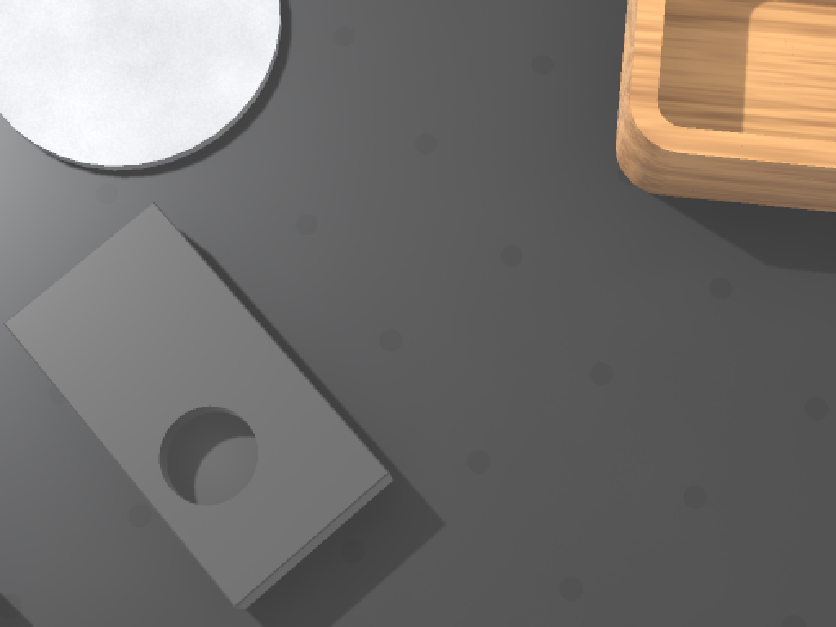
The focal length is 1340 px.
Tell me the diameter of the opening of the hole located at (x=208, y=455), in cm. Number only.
2.8
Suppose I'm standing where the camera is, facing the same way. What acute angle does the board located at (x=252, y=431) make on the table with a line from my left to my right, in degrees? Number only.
49
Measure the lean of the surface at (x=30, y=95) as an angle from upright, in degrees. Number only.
90
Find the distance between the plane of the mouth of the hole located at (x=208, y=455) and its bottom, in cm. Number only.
1.0
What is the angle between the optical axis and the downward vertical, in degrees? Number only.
14
